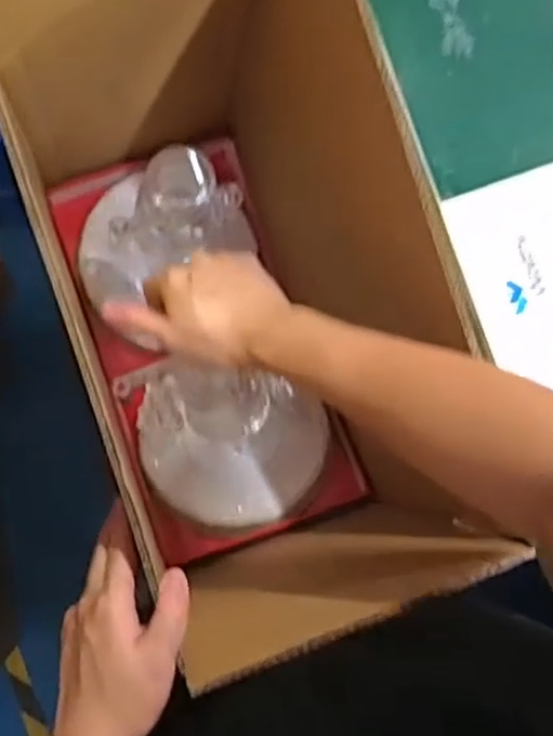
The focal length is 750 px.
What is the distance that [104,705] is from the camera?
0.42m

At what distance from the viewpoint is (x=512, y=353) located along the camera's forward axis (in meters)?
0.71

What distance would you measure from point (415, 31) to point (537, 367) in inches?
12.80

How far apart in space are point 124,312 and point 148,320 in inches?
0.73

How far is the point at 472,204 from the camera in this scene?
28.12 inches

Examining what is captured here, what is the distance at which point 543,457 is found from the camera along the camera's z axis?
35.7 centimetres

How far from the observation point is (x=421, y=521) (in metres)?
0.74

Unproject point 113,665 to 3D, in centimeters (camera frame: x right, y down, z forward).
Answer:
(-9.7, 17.7, 42.4)

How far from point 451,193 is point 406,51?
0.13 m

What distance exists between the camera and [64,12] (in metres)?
0.56

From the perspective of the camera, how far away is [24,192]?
458mm

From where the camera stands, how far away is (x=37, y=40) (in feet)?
1.92

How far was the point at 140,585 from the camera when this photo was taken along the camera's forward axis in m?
0.46

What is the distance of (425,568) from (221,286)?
34.4 centimetres

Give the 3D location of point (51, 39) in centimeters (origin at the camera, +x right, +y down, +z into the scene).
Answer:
(-17.7, -25.3, 59.0)

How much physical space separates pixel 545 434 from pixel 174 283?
10.82 inches

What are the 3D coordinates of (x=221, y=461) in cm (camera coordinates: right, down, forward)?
(-6.2, 10.3, 79.7)

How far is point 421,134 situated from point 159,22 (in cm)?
25.3
